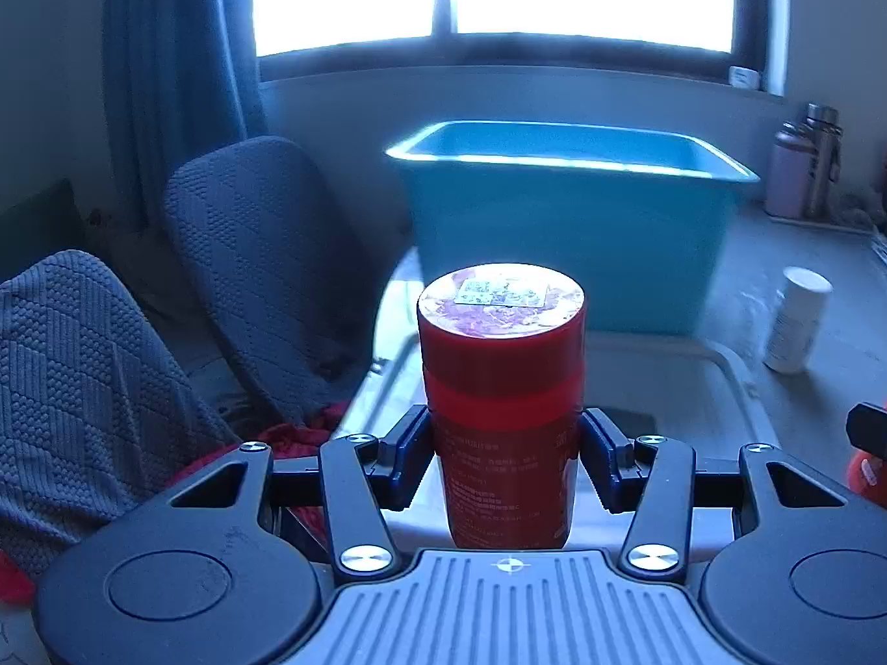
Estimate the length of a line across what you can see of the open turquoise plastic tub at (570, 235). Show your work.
Actual size ≈ 27.9 cm
Edges: (410, 211), (724, 239)
Size in pixels = √((724 − 410)² + (239 − 211)²) = 315 px
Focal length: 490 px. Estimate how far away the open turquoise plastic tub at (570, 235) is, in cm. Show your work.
Depth = focal length × actual size / size in pixels = 490 × 27.9 / 315 = 43.4 cm
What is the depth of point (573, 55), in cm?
102.5
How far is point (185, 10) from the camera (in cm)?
70.8
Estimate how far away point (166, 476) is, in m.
0.530
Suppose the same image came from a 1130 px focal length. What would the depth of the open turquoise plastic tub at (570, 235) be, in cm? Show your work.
Depth = focal length × actual size / size in pixels = 1130 × 27.9 / 315 = 100.1 cm
